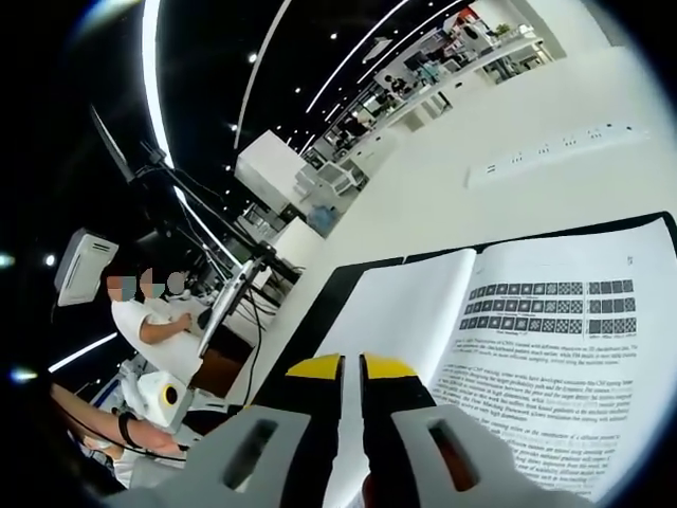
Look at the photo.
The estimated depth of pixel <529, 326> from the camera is 0.09m.
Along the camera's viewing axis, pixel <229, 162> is 3.95m out.
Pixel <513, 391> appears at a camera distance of 0.08m.
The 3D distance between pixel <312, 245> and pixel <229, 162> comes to 3.56m.
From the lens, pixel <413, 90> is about 3.85m away.
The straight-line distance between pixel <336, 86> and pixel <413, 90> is 1.81m.
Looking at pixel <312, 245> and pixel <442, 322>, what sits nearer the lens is pixel <442, 322>.
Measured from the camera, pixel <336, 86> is 4.19m away.
